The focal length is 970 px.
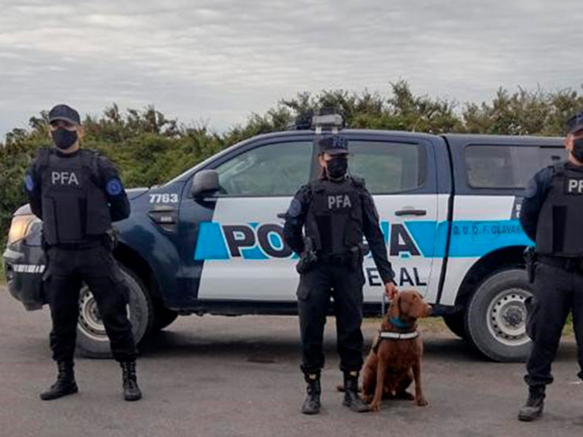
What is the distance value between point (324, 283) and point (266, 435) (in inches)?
42.3

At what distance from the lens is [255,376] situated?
730cm

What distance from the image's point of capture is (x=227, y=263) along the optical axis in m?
7.78

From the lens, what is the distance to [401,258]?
303 inches

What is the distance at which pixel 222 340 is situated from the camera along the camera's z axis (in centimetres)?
895

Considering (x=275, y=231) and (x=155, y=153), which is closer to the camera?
(x=275, y=231)

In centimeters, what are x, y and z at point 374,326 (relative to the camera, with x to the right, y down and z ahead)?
(84, 110, 974)

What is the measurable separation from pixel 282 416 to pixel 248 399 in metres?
0.50

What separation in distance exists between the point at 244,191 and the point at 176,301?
3.42ft

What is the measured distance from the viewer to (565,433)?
18.8 feet

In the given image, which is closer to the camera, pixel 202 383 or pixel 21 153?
pixel 202 383

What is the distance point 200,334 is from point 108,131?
78.1ft

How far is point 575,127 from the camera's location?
5.83 meters

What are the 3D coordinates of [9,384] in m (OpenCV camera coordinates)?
(-2.00, 1.18, 6.94)

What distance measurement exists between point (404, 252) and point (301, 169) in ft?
3.56

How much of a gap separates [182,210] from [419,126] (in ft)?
54.5

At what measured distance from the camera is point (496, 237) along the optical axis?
770 cm

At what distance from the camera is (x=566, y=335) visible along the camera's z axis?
9.19 metres

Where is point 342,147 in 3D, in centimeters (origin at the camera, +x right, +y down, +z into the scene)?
(33, -46, 621)

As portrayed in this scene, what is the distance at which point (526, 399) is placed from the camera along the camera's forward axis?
6.59m

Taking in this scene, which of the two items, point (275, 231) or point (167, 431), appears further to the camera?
point (275, 231)

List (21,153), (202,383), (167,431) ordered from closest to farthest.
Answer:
(167,431), (202,383), (21,153)

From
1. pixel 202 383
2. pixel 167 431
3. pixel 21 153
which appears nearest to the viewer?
pixel 167 431
